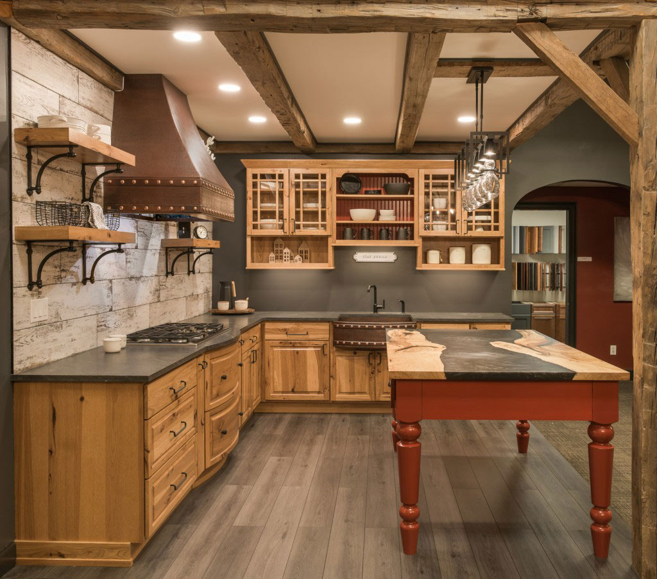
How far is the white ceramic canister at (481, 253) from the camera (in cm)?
510.9
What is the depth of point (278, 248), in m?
5.297
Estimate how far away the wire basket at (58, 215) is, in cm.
254.7
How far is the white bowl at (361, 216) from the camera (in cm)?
501.6
